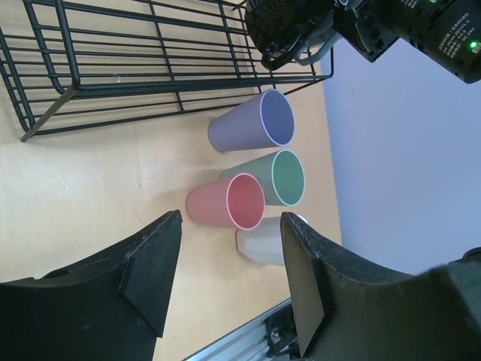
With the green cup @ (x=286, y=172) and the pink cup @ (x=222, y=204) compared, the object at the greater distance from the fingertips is the green cup.
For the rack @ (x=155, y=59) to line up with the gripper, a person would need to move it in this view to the right.
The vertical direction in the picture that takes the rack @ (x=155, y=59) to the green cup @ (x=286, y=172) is down.
